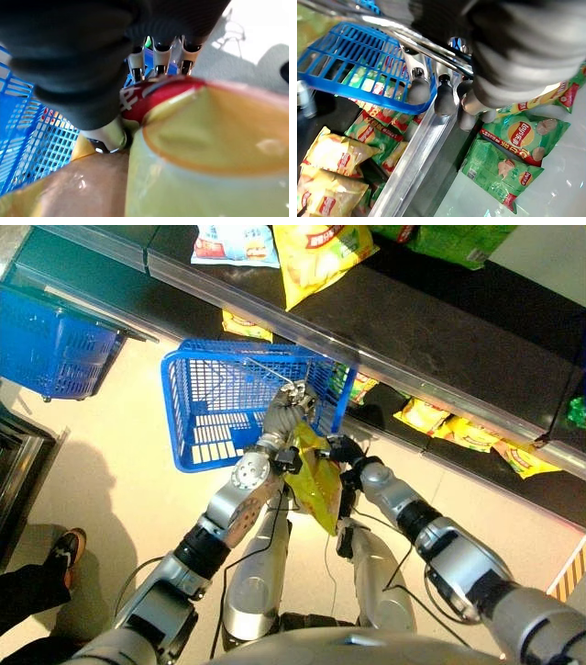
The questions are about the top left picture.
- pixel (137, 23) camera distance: 6.3 centimeters
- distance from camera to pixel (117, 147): 9.6 centimeters
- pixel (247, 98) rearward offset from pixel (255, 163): 3.8 centimeters
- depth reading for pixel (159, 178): 7.2 centimeters
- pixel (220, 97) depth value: 10.8 centimeters
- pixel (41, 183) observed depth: 9.2 centimeters
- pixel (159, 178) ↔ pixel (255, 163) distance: 5.2 centimeters
